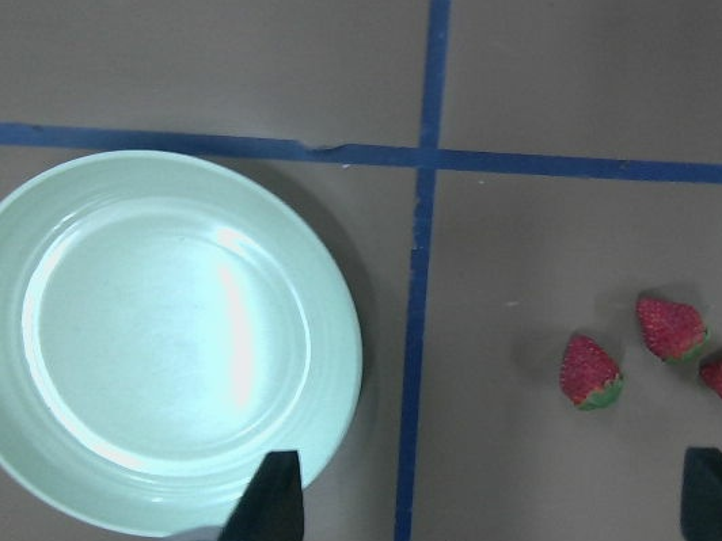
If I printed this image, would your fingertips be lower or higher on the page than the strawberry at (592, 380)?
lower
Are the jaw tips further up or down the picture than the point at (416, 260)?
down
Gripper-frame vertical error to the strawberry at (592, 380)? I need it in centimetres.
3.1 cm down
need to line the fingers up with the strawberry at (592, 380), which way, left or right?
right
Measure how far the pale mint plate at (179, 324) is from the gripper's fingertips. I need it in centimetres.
about 22.1 cm
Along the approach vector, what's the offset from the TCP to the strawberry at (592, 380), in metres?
about 0.164 m
